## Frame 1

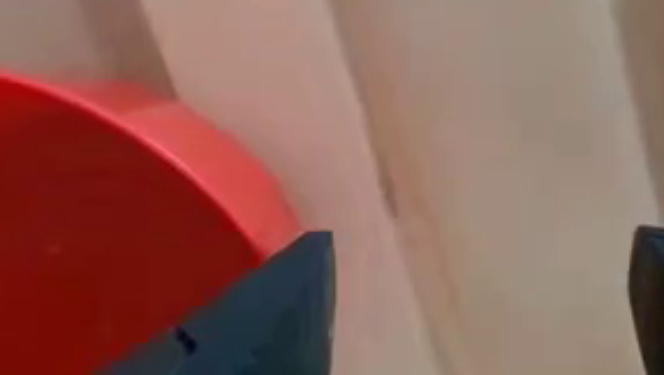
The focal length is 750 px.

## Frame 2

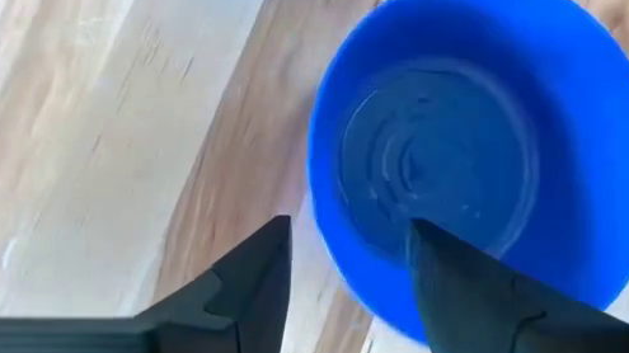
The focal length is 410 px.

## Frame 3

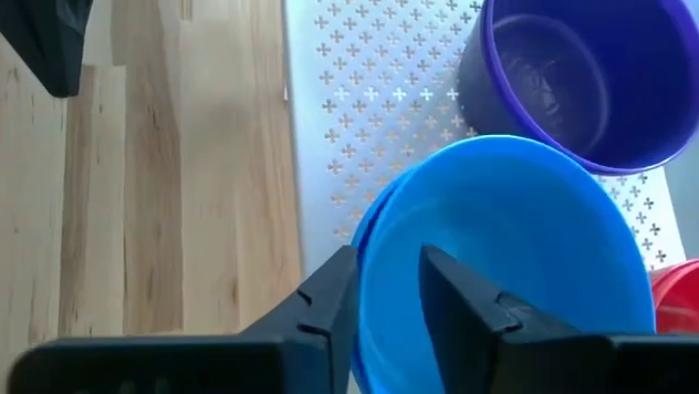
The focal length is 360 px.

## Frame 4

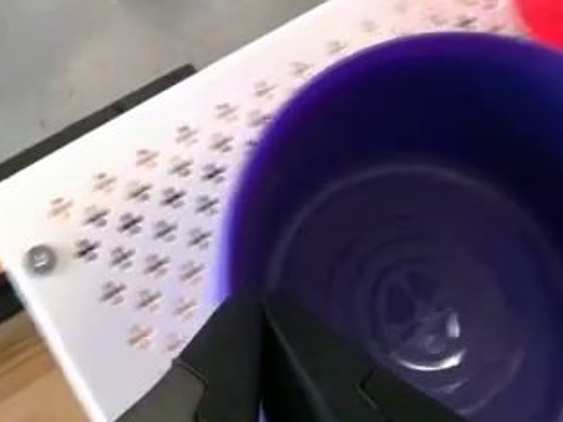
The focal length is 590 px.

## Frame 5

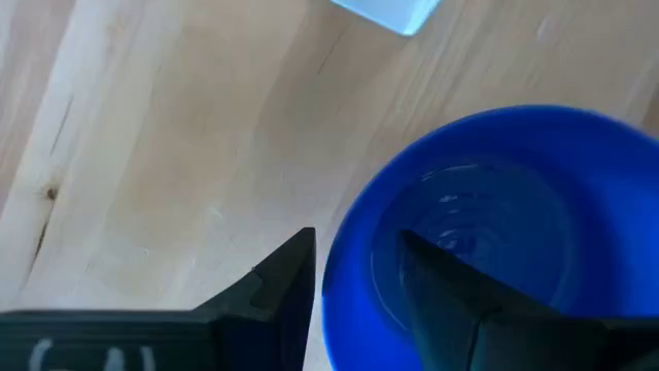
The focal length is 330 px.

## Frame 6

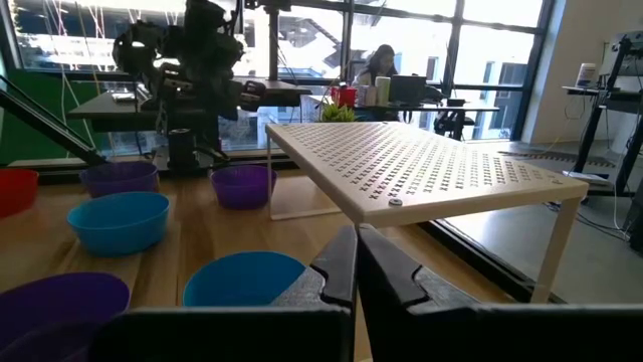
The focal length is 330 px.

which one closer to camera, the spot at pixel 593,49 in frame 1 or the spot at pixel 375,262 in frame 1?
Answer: the spot at pixel 593,49 in frame 1
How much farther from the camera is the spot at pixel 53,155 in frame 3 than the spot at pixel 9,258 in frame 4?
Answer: 11.8 centimeters
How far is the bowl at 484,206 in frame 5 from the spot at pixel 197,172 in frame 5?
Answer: 12.1 centimeters
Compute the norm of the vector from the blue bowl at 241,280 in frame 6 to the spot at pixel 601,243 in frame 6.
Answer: 267.1 centimeters
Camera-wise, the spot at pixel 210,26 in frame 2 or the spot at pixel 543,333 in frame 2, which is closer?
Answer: the spot at pixel 543,333 in frame 2
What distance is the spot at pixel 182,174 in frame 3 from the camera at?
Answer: 30.4 centimeters
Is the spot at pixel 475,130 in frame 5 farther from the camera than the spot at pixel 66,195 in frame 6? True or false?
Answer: false
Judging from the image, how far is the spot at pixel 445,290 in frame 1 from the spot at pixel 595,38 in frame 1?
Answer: 6.1 centimeters
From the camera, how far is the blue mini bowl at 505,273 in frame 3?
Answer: 16.6 centimeters
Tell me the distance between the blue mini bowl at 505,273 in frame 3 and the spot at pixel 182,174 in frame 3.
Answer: 26.0 centimeters
